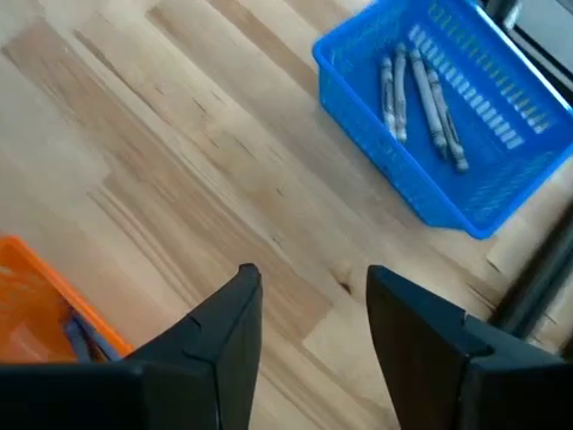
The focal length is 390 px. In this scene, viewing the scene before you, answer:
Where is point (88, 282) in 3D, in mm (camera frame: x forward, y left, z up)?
(241, 124, -42)

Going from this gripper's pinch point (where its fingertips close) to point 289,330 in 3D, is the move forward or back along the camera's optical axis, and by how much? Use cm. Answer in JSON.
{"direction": "forward", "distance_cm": 14.3}

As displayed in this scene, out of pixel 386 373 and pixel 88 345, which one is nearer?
pixel 386 373

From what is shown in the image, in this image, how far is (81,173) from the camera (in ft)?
0.830

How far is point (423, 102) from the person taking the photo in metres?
0.290

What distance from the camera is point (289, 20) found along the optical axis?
29.7cm

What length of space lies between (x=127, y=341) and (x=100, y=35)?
0.696 feet

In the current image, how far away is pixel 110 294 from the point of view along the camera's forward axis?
241 millimetres

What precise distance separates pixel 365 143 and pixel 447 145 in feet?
0.217

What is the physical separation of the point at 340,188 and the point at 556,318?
18.1cm

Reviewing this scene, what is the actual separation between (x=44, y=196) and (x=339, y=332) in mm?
212

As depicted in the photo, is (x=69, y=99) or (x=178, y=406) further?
(x=69, y=99)

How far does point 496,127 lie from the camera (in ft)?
0.950

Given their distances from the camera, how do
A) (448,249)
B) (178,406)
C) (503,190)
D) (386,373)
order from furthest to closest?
1. (448,249)
2. (503,190)
3. (386,373)
4. (178,406)

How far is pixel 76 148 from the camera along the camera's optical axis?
0.839 ft

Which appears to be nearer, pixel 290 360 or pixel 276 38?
pixel 290 360

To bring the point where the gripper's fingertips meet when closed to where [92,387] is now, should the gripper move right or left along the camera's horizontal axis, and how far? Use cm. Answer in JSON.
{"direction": "left", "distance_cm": 2.7}

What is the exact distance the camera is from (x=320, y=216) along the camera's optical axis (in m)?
0.270

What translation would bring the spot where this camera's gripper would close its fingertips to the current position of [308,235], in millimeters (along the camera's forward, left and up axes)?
(157, -5, 4)

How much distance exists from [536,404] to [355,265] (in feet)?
0.729

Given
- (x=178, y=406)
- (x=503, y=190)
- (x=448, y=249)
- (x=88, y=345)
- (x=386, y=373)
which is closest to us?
(x=178, y=406)

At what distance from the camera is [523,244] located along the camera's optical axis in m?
0.288

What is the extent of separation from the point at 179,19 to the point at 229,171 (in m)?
0.122

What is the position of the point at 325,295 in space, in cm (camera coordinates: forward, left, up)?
(26.0, -2.6, -5.4)

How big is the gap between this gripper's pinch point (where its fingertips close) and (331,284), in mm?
157

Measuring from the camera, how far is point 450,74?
0.291 m

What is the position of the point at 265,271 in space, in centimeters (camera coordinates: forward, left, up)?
(25.8, 1.4, -3.8)
